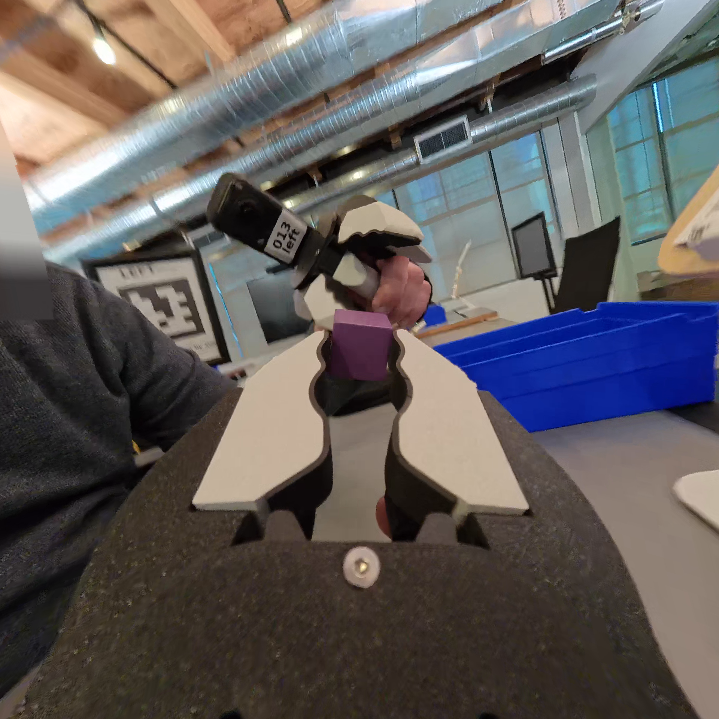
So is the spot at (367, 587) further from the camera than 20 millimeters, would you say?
Yes
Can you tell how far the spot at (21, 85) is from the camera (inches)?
About 81.2 inches
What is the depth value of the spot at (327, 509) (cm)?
About 32.9 centimeters
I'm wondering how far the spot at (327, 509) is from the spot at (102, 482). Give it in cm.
About 24.0 centimeters
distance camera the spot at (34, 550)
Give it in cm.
About 25.1 centimeters
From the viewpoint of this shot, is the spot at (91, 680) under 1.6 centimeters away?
No
